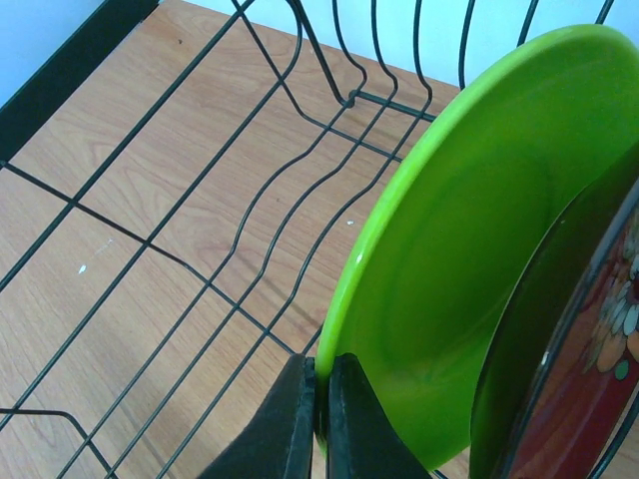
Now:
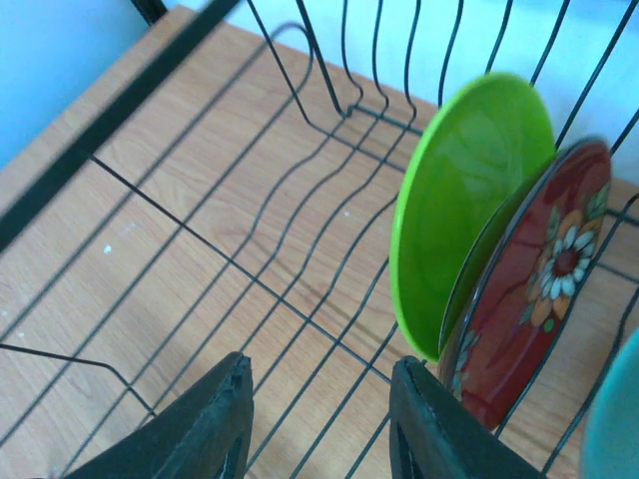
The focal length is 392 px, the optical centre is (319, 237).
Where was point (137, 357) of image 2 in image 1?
[106, 397]
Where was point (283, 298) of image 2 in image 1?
[269, 330]
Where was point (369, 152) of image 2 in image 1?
[375, 146]
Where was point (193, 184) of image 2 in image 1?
[175, 192]
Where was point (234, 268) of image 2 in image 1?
[213, 292]
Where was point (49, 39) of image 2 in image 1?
[34, 43]
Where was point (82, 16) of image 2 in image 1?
[68, 16]
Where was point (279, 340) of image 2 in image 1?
[266, 381]
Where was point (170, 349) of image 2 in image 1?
[142, 389]
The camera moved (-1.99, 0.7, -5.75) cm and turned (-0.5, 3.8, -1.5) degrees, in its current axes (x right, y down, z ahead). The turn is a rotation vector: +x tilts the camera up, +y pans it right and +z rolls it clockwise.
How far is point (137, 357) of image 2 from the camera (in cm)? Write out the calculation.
Same point in image 1: (106, 397)
Lens distortion: small
With the camera's turn undone = (106, 397) rotated by (0.5, -3.8, 1.5) degrees = (68, 393)
Shift in x = 68 - 137 = -69 px
Pixels from centre = 68 - 319 = -251 px
Depth = (focal length · move right - pixels from centre · move ahead) / shift = (392 · (-1.99) - (-251) · (-5.75)) / (-69) = (-780.08 - 1443.25) / (-69) = -2223.33 / (-69) = 32.2 cm
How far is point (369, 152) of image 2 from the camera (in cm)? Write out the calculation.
Same point in image 1: (375, 146)
Lens distortion: small
With the camera's turn undone = (375, 146) rotated by (0.5, -3.8, 1.5) degrees = (351, 144)
Shift in x = 351 - 369 = -18 px
Pixels from centre = 351 - 319 = 32 px
Depth = (focal length · move right - pixels from centre · move ahead) / shift = (392 · (-1.99) - 32 · (-5.75)) / (-18) = (-780.08 - (-184)) / (-18) = -596.08 / (-18) = 33.1 cm
